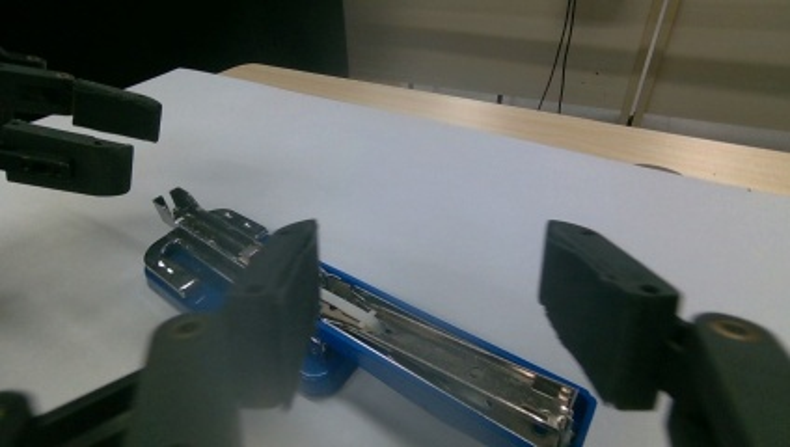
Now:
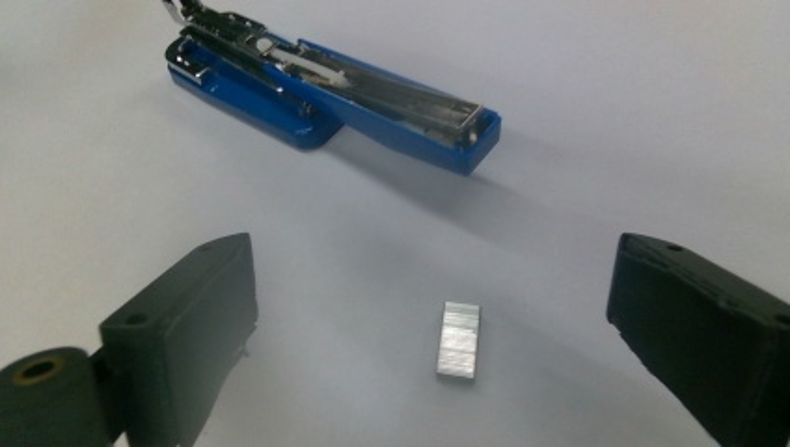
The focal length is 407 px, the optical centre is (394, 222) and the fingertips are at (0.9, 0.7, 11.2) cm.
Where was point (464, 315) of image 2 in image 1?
out of view
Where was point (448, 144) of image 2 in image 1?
[538, 444]
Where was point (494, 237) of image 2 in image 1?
out of view
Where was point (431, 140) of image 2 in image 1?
[512, 434]
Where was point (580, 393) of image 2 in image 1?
out of view
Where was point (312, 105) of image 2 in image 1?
[327, 343]
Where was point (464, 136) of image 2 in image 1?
[560, 438]
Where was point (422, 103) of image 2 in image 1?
[488, 372]
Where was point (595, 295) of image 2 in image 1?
out of view
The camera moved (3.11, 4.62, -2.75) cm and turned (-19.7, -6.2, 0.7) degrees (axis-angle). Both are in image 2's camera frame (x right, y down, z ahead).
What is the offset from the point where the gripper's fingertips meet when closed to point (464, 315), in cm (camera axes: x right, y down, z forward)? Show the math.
Match in image 1: out of view, so can't triangulate
Estimated depth: about 13.8 cm
Right of the camera = (x - centre x) * depth / focal length = (464 - 394) * 13.8 / 407 = 2.4 cm
Down from the camera = (y - centre y) * depth / focal length = (315 - 222) * 13.8 / 407 = 3.2 cm
Offset = (right, down, depth) - fingertips = (2.4, 3.2, 13.8) - (0.9, 0.7, 11.2) = (1.5, 2.5, 2.6) cm
Would closing now pinch that exact spot? no
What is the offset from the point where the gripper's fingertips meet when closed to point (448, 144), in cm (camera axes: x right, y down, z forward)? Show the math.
Match in image 1: (538, 444)
Lens distortion: small
Corrected for the turn = (538, 444) rotated by (19.7, 6.2, -0.7) degrees = (572, 289)
Shift in y = 289 - 144 = 145 px
Pixels from centre = 289 - 222 = 67 px
Depth = (focal length * move down - pixels from centre * move ahead) / shift = (407 * 4.62 - 67 * (-2.75)) / 145 = (1880.34 - (-184.25)) / 145 = 2064.59 / 145 = 14.2 cm
Right of the camera = (x - centre x) * depth / focal length = (448 - 394) * 14.2 / 407 = 1.9 cm
Down from the camera = (y - centre y) * depth / focal length = (144 - 222) * 14.2 / 407 = -2.7 cm
Offset = (right, down, depth) - fingertips = (1.9, -2.7, 14.2) - (0.9, 0.7, 11.2) = (1.0, -3.4, 3.0) cm
Would closing now pinch that exact spot? no
